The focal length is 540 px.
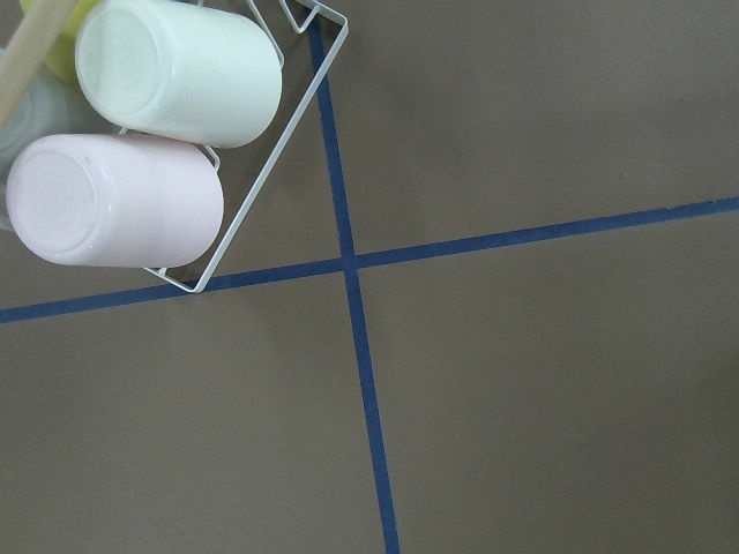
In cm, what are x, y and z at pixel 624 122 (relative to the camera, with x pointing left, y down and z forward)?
(-18.6, -11.5, 39.2)

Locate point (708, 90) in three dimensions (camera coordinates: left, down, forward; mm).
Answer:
(-248, -139, 392)

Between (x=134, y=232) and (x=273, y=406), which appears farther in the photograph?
(x=273, y=406)

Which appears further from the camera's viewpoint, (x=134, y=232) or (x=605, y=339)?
(x=605, y=339)

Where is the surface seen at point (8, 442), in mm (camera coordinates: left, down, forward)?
(265, 119, 392)

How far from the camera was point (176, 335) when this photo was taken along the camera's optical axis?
393 millimetres

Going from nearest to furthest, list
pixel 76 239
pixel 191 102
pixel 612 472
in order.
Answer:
pixel 76 239
pixel 191 102
pixel 612 472

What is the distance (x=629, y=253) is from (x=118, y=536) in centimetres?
42.3

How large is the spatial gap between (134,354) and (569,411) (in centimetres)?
31.8

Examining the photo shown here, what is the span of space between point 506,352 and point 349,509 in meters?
0.159

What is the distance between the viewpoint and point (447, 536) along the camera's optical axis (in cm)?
38.2

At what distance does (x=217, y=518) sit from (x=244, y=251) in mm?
194

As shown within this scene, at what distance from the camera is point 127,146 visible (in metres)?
0.253

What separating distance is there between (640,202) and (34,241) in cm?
37.9

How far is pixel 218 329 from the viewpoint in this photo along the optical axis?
15.44 inches

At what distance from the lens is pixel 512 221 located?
1.284 feet

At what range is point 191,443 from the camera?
389 mm

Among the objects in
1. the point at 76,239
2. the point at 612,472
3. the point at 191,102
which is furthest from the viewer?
the point at 612,472

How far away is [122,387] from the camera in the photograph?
392mm

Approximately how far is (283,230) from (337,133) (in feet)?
0.270

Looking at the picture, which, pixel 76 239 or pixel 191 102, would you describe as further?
pixel 191 102

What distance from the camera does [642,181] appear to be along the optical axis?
0.390 metres

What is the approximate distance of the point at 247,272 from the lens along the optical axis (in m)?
0.394
